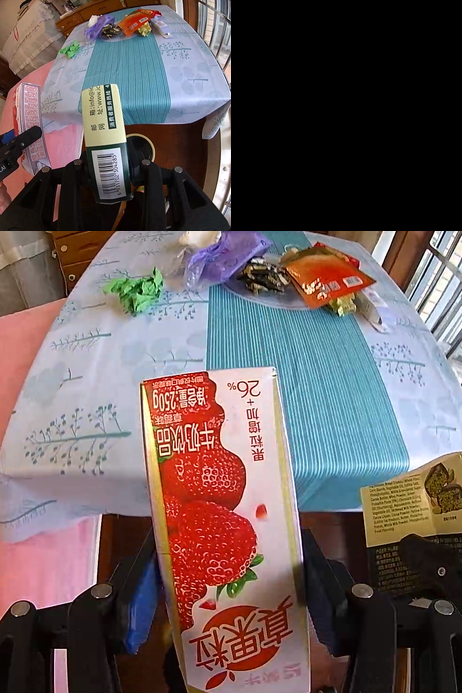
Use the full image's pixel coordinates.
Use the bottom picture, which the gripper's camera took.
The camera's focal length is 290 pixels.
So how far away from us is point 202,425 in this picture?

~9.9 cm

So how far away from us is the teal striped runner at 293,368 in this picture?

~33.4 cm

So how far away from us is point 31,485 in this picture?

~27.4 cm

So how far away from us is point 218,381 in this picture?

~10.1 cm

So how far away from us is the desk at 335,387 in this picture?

~32.6 cm

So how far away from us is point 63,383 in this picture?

~30.7 cm

